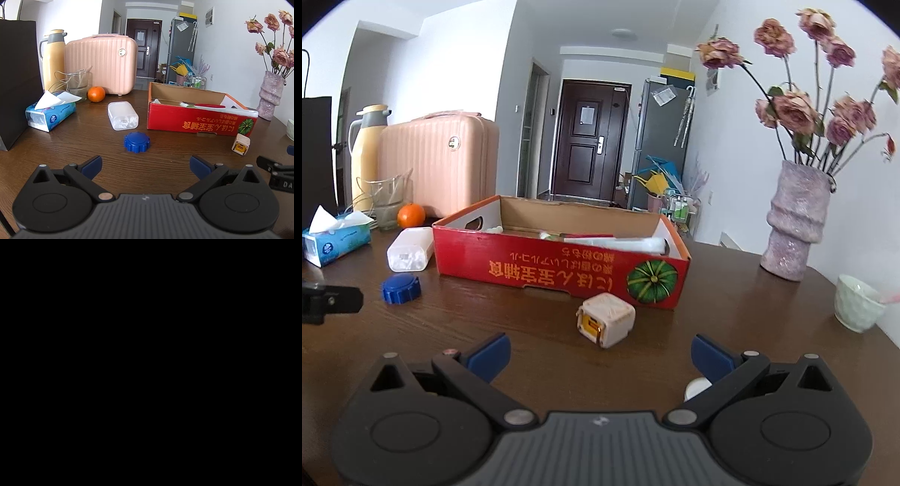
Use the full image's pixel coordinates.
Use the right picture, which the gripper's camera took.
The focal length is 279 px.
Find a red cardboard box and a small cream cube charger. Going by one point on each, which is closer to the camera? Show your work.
Red cardboard box: at (560, 265), depth ≈ 31.9 cm
Small cream cube charger: at (607, 320), depth ≈ 25.0 cm
Depths: 25.0 < 31.9
Closer: small cream cube charger
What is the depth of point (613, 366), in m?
0.239
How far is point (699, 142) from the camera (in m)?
2.216
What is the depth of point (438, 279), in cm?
32.8
